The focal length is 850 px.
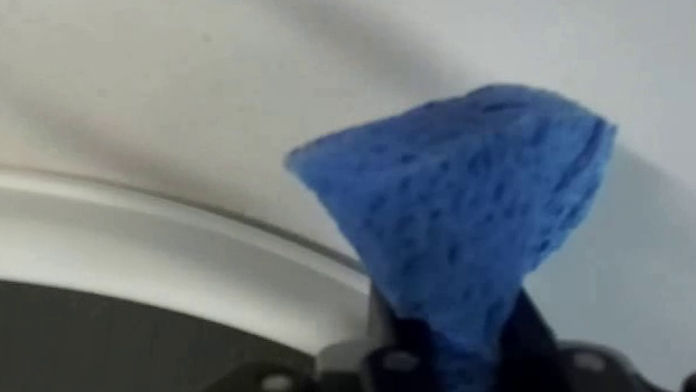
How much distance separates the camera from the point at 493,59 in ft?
0.670

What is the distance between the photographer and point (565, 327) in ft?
0.790

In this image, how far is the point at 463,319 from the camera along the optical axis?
144 millimetres

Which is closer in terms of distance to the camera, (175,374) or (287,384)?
(287,384)

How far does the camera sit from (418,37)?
0.197 meters

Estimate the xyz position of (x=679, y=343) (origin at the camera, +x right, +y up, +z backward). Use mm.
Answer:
(96, -43, -254)

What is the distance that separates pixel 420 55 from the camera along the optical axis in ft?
0.652

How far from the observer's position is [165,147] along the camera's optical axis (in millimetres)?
190

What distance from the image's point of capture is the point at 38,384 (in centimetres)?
18.2

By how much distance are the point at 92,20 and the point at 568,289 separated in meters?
0.142

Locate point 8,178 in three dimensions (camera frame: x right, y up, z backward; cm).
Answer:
(-7.0, 0.4, -17.0)

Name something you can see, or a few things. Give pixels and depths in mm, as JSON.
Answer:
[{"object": "sponge", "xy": [466, 179], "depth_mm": 140}]

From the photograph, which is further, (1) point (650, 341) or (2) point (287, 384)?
(1) point (650, 341)

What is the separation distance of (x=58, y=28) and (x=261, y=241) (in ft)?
0.205

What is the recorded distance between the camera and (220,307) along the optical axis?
0.178 m

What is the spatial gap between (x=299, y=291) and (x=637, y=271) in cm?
10.5

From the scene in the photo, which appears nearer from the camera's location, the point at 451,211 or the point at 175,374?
the point at 451,211
